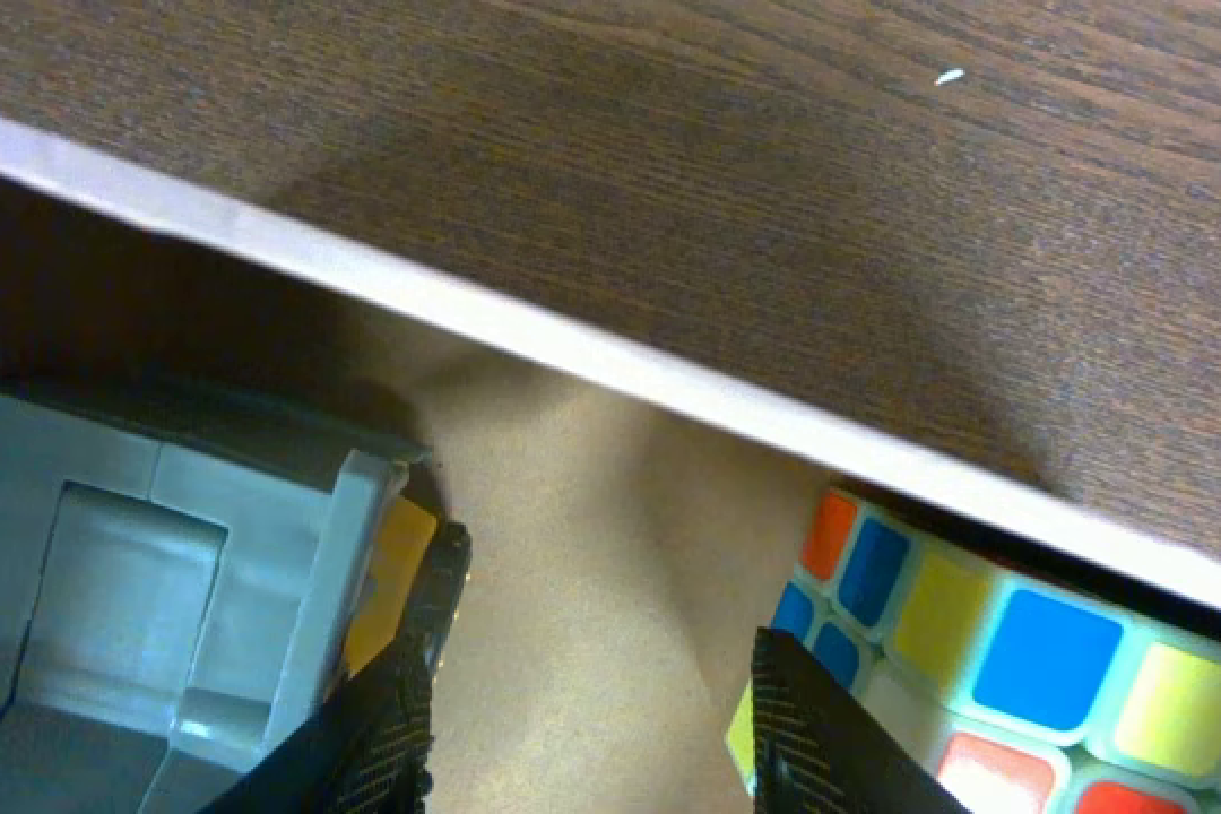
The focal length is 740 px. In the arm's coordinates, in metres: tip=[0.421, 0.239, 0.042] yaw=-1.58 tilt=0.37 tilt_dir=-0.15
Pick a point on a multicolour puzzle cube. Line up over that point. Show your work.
Multicolour puzzle cube: pixel (1061, 704)
Going straight down, the gripper lands at: (557, 568)
Gap right in the image ≈ 0.060 m
Gap up in the image ≈ -0.001 m
Image right, in the arm's axes = (cos(yaw), sin(yaw)) = (cos(-1.58), sin(-1.58)) = (-0.009, -1.000)
Image up, in the arm's axes = (-sin(yaw), cos(yaw)) = (1.000, -0.009)
Move = gap right × image right + gap up × image up = 0.060 × (-0.009, -1.000) + (-0.001) × (1.000, -0.009) = (-0.002, -0.060) m
New position = tip + move = (0.421, 0.239) + (-0.002, -0.060) = (0.419, 0.179) m
Distance to move = √((-0.002)² + (-0.060)²) = 0.060 m
Lined up before moving (within 0.02 m)? 0.060 ≥ 0.02, so no
